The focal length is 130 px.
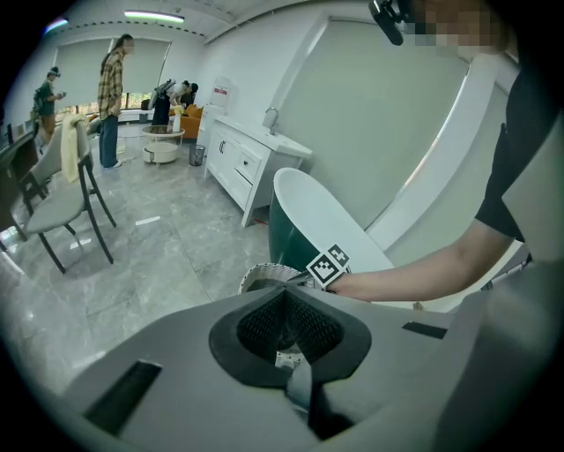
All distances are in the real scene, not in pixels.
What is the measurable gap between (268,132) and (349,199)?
3.653 ft

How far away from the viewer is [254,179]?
101.7cm

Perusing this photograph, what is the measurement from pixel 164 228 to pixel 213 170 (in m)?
0.866

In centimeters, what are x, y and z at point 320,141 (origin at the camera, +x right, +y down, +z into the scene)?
(38.1, -82.6, 122.2)

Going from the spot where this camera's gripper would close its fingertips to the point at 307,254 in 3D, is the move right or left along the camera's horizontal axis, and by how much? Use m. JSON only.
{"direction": "right", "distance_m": 0.105}

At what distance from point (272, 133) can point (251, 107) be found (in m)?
0.683

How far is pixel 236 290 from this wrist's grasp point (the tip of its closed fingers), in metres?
0.886

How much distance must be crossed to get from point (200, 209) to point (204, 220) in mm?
160

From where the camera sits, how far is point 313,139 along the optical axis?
125.8 cm

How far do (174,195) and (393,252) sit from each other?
229.9cm

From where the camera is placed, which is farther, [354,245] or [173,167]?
[173,167]

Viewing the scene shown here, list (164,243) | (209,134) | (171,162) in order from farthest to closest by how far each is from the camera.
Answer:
(209,134) > (171,162) > (164,243)

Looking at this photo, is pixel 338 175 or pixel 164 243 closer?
pixel 164 243

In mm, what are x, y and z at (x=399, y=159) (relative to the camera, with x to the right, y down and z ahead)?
(970, -524, 839)

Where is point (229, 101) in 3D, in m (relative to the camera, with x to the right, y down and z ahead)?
(-0.899, -2.021, 1.697)

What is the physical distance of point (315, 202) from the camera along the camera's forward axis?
3.632ft

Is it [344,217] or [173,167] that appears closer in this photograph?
[344,217]

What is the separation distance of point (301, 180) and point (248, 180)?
17.54 inches

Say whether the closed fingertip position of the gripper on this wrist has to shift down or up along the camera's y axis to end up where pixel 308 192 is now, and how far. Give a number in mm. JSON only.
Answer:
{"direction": "up", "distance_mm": 302}

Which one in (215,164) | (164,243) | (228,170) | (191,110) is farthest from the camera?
(191,110)

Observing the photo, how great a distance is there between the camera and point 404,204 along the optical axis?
80.5 cm

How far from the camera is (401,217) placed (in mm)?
836

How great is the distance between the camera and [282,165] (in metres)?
1.056

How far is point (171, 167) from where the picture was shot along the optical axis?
1486 mm

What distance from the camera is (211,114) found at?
65.93 inches

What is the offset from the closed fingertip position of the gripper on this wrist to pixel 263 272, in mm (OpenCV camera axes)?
(-107, 204, 547)

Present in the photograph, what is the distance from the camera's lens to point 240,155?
3.453ft
